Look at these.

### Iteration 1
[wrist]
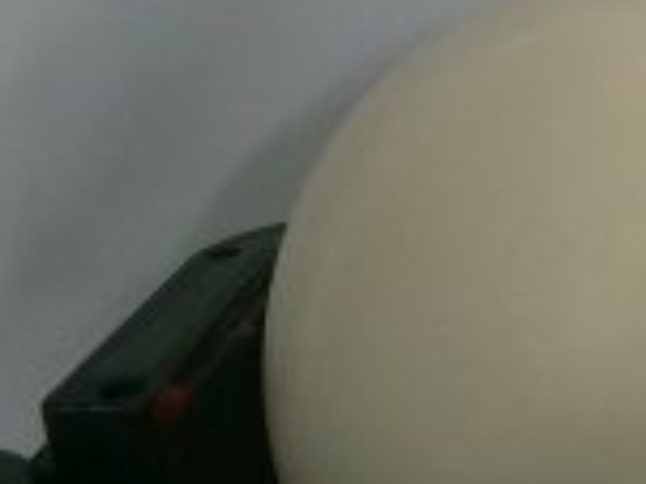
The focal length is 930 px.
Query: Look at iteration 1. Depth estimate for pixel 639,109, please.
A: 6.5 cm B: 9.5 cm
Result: A

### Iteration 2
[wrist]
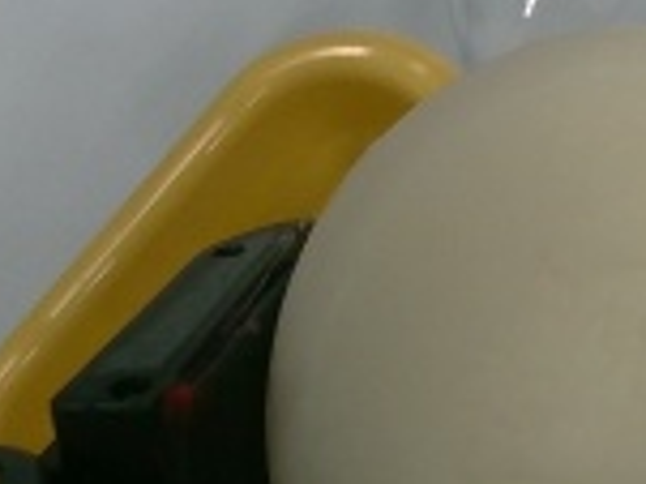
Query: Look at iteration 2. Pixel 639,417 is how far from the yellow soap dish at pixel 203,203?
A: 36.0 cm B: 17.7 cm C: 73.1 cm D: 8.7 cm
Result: D
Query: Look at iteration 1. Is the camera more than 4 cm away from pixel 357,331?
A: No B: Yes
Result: B
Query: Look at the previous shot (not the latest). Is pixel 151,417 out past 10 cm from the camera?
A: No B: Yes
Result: A
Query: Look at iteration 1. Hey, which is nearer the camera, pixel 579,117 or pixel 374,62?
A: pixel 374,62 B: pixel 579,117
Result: B
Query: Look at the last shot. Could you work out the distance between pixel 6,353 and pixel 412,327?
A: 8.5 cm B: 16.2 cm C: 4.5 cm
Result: A
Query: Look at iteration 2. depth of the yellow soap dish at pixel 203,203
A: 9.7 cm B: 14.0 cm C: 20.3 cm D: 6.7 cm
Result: B
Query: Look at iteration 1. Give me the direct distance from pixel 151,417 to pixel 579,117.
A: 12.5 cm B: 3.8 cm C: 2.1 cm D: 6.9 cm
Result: B
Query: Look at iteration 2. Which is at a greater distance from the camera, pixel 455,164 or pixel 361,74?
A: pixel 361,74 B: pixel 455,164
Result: A
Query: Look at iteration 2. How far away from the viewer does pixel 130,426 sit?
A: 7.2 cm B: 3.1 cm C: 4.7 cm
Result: A
